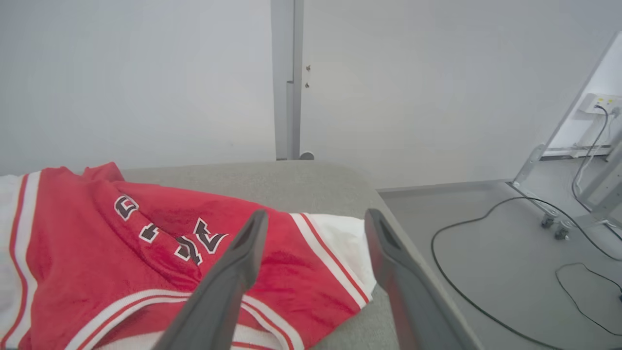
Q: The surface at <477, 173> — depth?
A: 102.8 cm
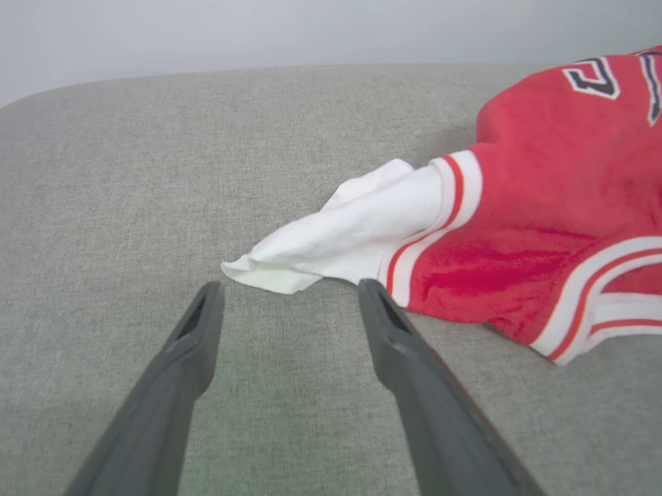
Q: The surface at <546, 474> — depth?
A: 16.1 cm
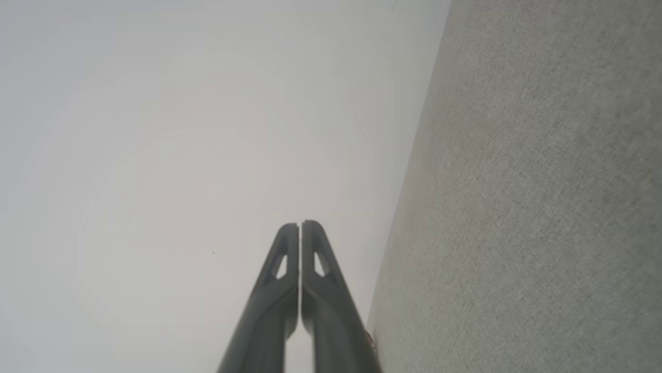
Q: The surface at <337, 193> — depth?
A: 72.7 cm
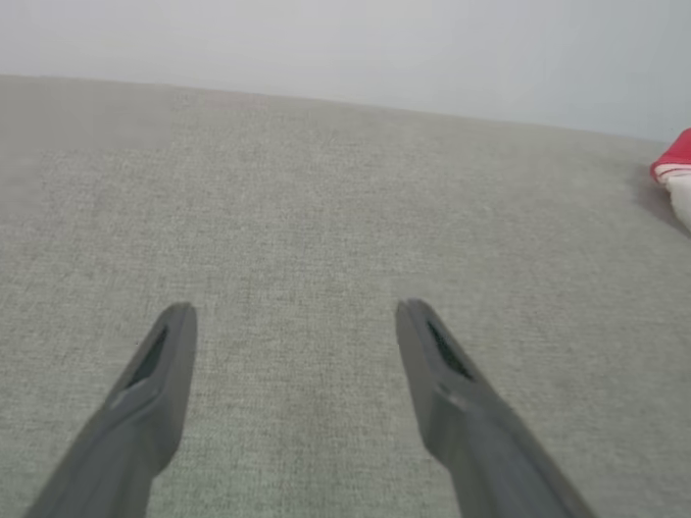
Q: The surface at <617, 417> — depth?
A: 19.8 cm
